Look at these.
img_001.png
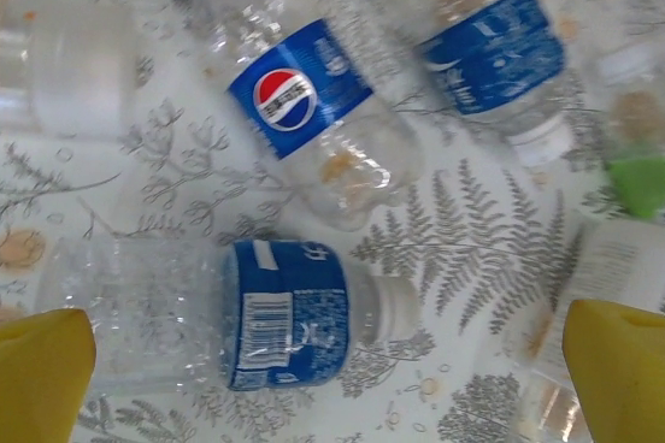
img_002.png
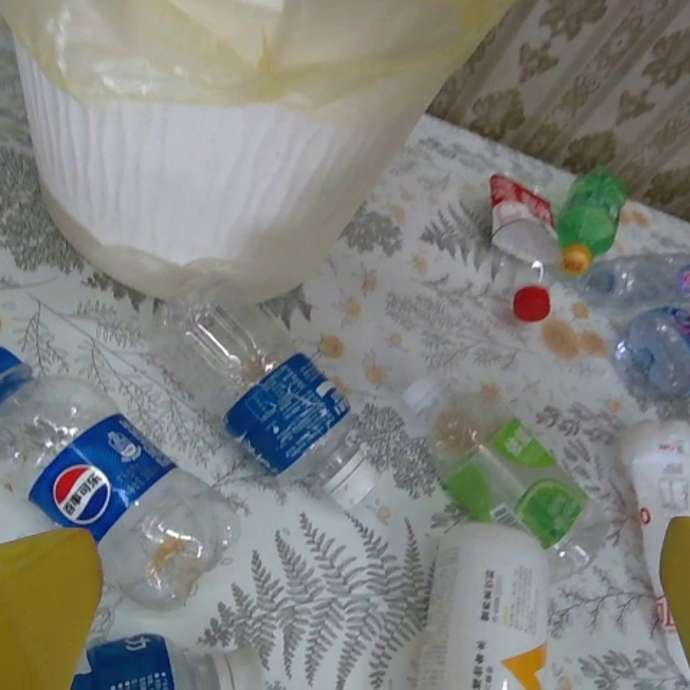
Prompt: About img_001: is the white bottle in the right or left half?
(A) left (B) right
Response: A

